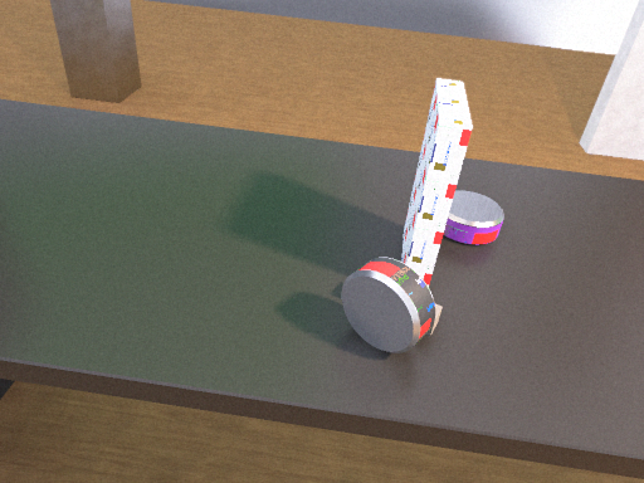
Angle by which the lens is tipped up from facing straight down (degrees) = 54
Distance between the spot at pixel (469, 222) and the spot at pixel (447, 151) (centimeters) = 19.1
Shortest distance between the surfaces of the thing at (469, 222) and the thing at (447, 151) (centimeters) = 1.8
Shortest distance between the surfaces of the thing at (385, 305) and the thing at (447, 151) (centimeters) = 4.9
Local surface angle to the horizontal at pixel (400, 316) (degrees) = 90
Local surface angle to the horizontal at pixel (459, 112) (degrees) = 0
